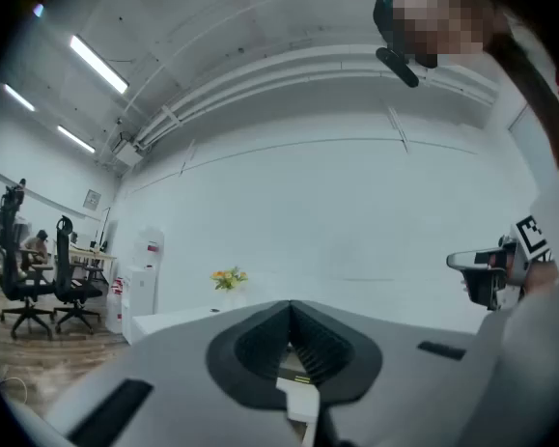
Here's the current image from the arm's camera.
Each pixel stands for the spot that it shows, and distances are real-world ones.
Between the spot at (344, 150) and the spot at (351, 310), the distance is 1076mm.
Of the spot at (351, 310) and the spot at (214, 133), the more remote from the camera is the spot at (214, 133).
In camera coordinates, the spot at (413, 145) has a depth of 798mm.
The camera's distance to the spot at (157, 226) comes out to 1438mm.
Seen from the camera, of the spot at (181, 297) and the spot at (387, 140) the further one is the spot at (181, 297).
